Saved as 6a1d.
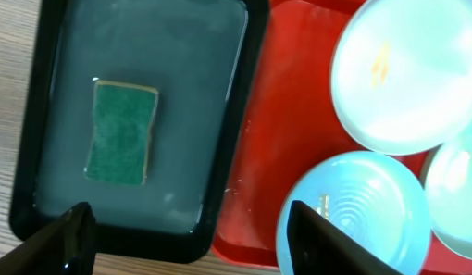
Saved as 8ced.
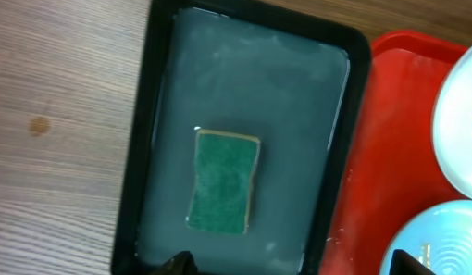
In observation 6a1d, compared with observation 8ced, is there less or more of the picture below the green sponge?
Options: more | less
more

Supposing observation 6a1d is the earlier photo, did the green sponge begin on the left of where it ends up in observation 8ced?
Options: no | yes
yes

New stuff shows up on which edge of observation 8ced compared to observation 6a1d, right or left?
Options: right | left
left

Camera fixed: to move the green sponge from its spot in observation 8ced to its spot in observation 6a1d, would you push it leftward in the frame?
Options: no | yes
yes

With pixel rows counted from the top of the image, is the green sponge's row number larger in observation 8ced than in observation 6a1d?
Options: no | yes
yes

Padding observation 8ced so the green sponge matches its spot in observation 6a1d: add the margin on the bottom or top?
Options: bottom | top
bottom

